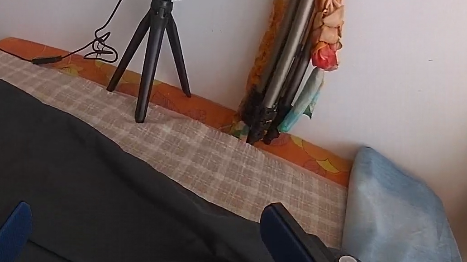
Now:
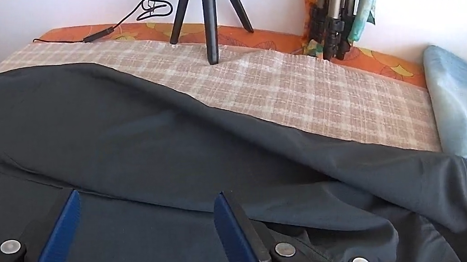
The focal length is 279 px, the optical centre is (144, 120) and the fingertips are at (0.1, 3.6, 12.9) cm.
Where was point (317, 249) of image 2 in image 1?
out of view
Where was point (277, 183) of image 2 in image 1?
[156, 253]
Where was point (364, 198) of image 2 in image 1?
out of view
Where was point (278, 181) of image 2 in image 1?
[158, 253]
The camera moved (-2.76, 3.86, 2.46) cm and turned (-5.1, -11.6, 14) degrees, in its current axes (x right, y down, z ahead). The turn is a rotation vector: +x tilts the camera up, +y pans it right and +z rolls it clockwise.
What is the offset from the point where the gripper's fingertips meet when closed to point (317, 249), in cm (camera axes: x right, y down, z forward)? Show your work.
Match in image 1: out of view, so can't triangulate
Depth by eye: about 15.0 cm
Right of the camera: about 11.9 cm
Down from the camera: about 8.9 cm
From the fingertips = (right, down, depth) - fingertips = (11.9, 8.9, 15.0) - (0.1, 3.6, 12.9) = (11.8, 5.3, 2.1) cm
Would the fingertips close on that exact spot? no
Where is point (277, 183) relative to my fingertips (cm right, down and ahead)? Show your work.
Match in image 1: (156, 253)
Lens distortion: too large to triangulate
Depth by eye: about 21.6 cm
Right of the camera: about 11.4 cm
Down from the camera: about 5.4 cm
From the fingertips = (right, down, depth) - fingertips = (11.4, 5.4, 21.6) - (0.1, 3.6, 12.9) = (11.3, 1.8, 8.7) cm
Would the fingertips close on that exact spot? no
